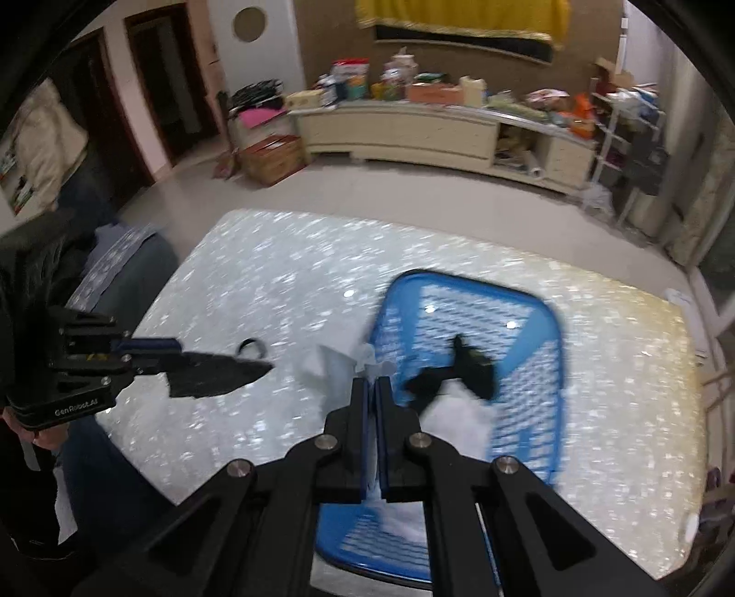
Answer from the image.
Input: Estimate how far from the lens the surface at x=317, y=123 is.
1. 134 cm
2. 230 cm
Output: 1
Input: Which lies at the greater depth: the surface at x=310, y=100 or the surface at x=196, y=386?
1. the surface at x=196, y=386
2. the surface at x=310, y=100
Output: 2
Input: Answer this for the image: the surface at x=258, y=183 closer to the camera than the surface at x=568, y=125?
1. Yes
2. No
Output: 2
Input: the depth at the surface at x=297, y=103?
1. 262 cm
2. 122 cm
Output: 2
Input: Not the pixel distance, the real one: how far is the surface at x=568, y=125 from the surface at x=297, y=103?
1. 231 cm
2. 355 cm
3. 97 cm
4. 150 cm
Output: 4
